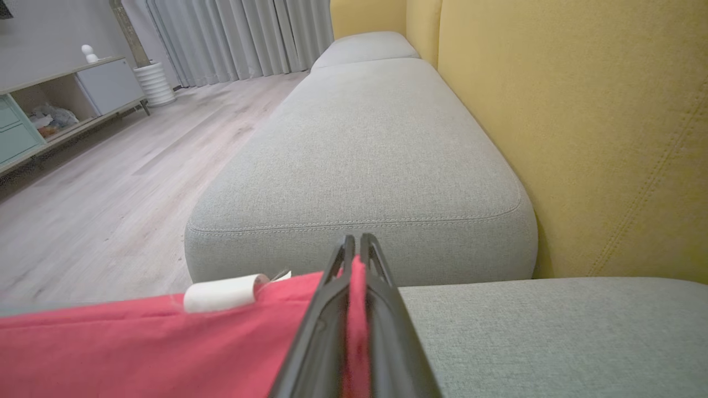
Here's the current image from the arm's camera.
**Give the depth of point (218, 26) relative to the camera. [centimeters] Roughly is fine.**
About 284 cm from the camera.

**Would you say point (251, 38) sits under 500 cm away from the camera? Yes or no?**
yes

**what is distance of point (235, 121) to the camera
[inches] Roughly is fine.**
About 76 in.

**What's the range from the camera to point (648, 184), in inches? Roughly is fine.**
10 in or so.

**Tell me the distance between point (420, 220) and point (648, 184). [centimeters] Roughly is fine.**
23 cm

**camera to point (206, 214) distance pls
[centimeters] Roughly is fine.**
Roughly 43 cm.

